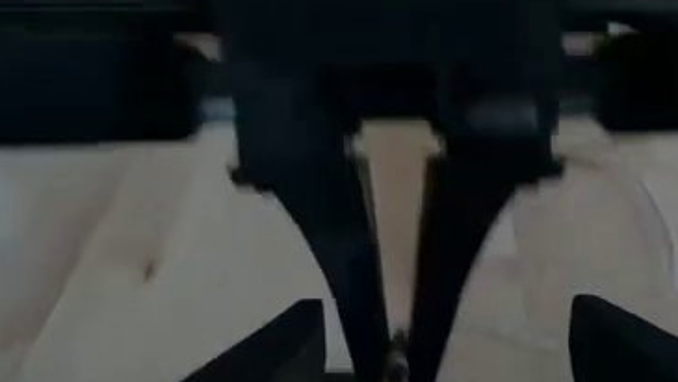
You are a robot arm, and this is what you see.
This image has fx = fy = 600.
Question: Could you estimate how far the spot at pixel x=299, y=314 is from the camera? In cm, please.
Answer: That's 9.6cm.

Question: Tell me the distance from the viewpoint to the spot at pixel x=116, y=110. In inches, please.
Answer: Its depth is about 5.1in.

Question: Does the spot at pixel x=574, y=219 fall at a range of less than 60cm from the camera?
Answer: yes

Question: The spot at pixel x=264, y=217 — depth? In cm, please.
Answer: 31.1cm from the camera.

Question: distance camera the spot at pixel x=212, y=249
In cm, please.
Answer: Close to 29.6cm.

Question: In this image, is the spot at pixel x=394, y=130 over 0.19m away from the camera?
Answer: yes

